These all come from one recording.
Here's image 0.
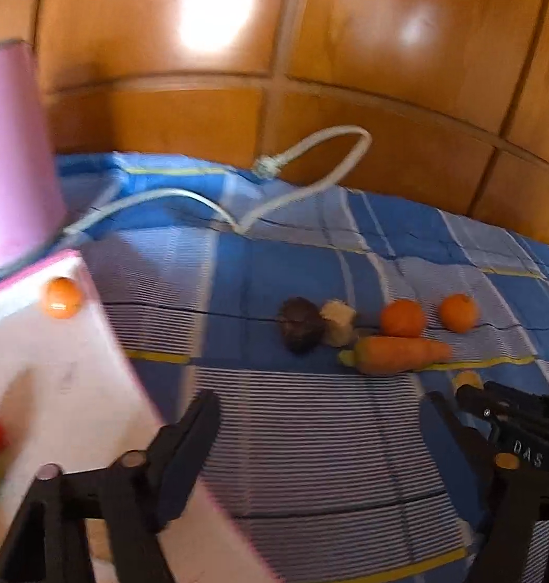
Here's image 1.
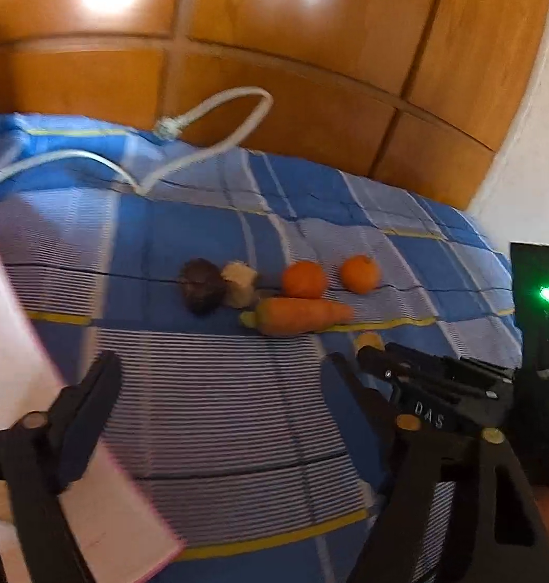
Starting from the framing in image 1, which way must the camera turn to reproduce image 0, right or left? Left
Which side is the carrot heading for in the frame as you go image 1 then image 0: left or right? Right
